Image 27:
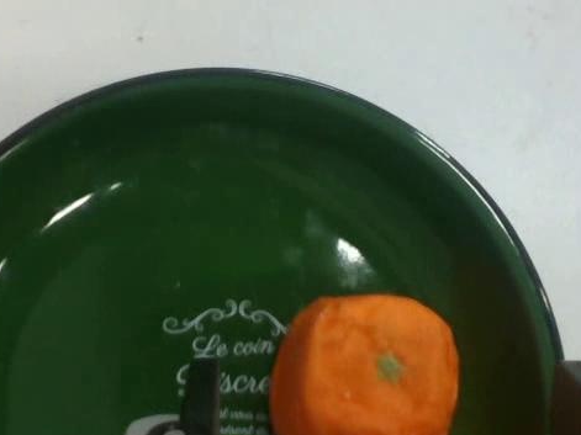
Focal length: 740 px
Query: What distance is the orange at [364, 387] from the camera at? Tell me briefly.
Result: Approximately 218 millimetres.
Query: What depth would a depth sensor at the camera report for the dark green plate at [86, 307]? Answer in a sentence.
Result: The depth is 270 millimetres.
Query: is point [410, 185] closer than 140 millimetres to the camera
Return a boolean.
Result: false
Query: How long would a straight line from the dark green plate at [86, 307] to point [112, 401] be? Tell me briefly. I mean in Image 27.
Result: Estimated: 36 millimetres.
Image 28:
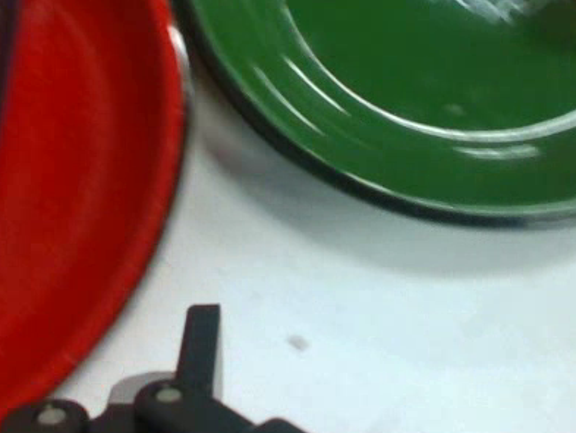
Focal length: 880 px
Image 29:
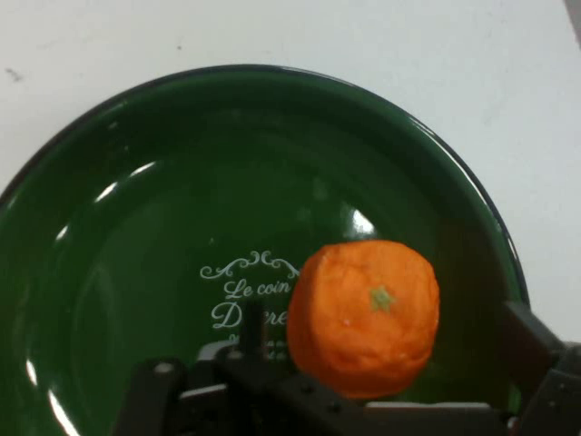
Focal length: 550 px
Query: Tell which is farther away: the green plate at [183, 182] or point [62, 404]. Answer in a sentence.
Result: The green plate at [183, 182] is further.
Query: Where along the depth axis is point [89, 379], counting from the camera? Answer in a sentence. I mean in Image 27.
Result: That's 261 millimetres.
